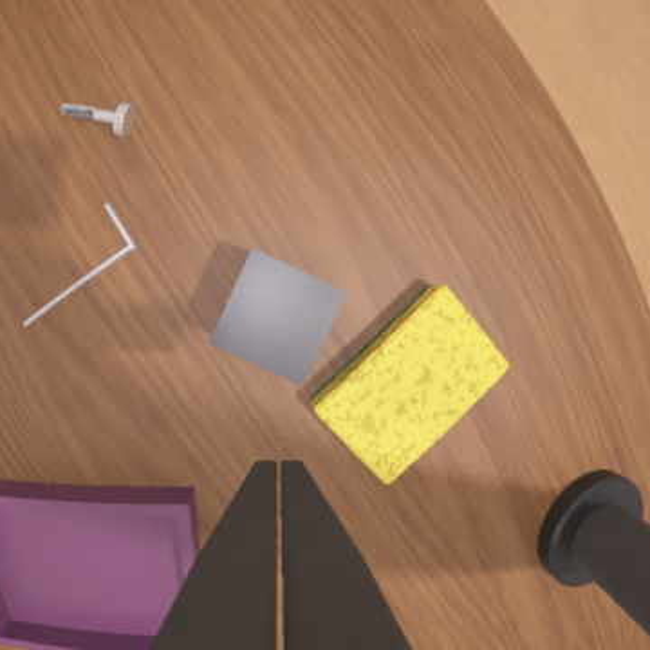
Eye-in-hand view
How far across, left or right, is the sponge at (410, 383) from the jaws? I need it in cm. Return JSON. Use signs: + is right. -> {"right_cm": 7.1}
How far across, left or right, is the bolt at (118, 118) from the jaws? I need it in cm. Return JSON. Use signs: + is right. -> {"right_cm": -8.7}
How far across, left or right, is the hex key at (94, 271) from the jaws? I need it in cm. Return JSON. Count right as positive. -> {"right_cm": -10.4}
How far across, left or right, is the tray at (74, 560) from the jaws? I need it in cm. Return JSON. Count right as positive. -> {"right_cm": -13.4}
